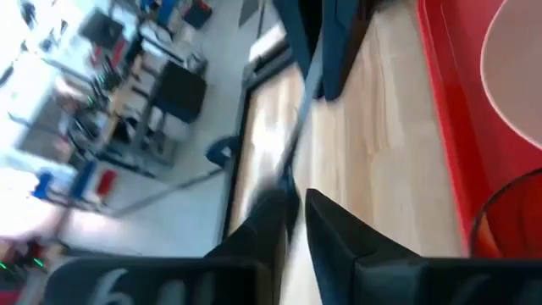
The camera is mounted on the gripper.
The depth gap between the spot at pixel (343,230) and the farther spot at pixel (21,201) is 3.763 meters.
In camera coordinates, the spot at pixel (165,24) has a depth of 4.510 meters.
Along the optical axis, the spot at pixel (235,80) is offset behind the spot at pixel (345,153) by 2.629 meters.
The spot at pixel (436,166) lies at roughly 0.273 meters from the camera.
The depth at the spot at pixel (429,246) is 0.251 meters.
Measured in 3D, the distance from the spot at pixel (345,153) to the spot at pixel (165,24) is 5.030 meters.
